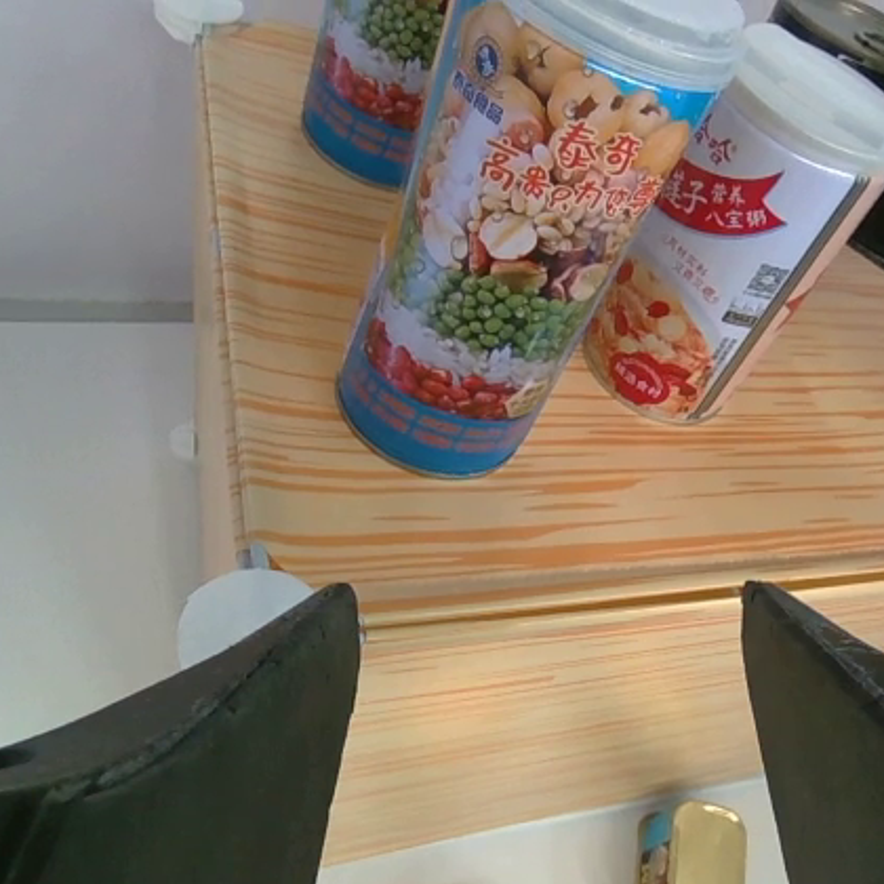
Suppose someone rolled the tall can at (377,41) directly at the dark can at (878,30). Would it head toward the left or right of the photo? right
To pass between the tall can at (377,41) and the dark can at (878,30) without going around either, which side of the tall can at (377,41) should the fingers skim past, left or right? right
